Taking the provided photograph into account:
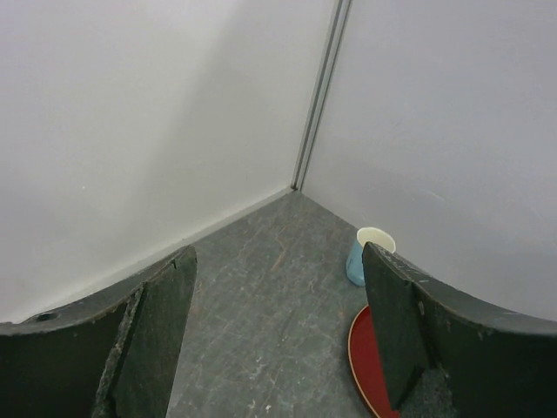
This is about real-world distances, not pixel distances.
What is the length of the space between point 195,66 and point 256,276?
414 millimetres

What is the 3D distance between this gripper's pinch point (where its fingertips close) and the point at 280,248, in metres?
0.64

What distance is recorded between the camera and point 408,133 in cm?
77.8

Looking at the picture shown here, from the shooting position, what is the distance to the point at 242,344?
1.907 ft

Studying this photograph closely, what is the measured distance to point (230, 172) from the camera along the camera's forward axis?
0.78 metres

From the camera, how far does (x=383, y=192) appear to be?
875 millimetres

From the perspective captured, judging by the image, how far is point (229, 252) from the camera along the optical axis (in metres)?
0.75

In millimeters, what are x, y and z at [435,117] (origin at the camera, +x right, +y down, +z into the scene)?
(327, -198, 728)

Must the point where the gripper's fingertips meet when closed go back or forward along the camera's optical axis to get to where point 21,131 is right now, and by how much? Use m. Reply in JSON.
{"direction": "forward", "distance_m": 0.278}

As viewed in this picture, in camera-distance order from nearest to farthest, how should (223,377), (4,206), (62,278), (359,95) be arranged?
(4,206), (223,377), (62,278), (359,95)

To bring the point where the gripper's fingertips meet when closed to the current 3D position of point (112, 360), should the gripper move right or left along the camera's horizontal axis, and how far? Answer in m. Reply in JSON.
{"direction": "left", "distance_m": 0.038}

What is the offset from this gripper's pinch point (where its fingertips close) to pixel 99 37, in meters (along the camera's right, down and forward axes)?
(-0.239, -0.244, 0.293)

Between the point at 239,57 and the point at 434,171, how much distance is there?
48.9cm

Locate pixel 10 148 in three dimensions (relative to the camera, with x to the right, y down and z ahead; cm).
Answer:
(-34.5, -7.8, 42.7)

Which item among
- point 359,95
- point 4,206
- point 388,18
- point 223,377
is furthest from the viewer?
point 359,95

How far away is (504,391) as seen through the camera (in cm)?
5.7

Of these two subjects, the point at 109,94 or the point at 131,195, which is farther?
the point at 131,195

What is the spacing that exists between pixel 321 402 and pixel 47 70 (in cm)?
59.9

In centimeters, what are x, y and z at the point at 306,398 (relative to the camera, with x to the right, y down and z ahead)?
(3.6, 29.4, 52.9)

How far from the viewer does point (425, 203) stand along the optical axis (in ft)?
2.67

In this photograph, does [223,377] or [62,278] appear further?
[62,278]

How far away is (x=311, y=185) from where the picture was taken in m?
1.02

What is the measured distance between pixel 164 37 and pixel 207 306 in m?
0.45

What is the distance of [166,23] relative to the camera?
49.9 centimetres

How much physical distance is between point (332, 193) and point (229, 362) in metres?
0.57

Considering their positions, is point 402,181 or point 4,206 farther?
point 402,181

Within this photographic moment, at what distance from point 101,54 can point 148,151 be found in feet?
0.57
